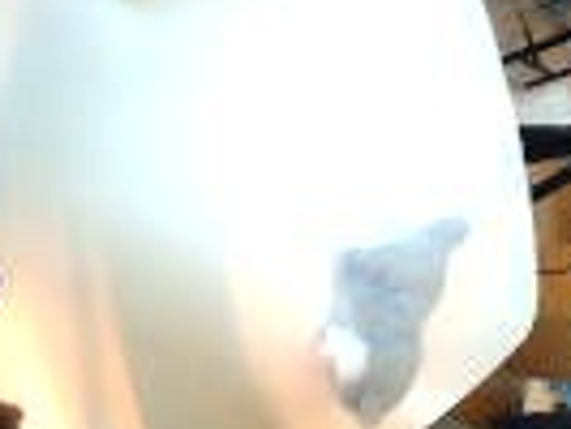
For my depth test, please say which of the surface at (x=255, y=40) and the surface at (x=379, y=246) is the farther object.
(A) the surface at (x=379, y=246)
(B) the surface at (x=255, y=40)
A

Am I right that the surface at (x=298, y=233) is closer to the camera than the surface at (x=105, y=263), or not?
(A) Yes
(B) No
B

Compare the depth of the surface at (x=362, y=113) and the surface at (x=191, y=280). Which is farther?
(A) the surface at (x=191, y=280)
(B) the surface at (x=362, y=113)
B

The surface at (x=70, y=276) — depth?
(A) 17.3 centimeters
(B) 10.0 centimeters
A

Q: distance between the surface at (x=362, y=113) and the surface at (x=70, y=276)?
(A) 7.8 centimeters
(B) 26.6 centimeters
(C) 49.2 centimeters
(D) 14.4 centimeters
B

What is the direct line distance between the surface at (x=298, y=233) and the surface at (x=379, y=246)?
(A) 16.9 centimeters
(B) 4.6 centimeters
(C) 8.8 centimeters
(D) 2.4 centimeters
C

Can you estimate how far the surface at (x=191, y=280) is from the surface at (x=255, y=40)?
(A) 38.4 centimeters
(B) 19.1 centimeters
B

